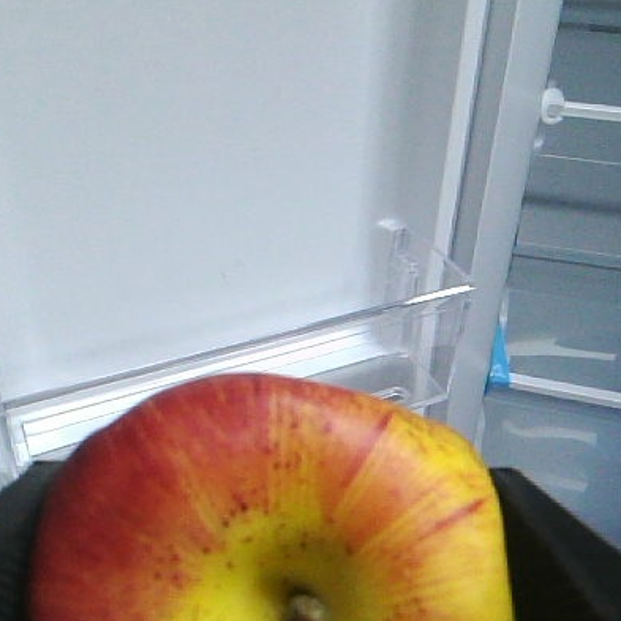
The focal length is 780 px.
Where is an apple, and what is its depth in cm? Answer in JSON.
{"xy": [269, 552], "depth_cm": 9.3}
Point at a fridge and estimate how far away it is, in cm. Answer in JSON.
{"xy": [479, 199], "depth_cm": 53.3}
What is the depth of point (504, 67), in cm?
49.0
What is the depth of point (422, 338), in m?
0.56
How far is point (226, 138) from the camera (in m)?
0.44
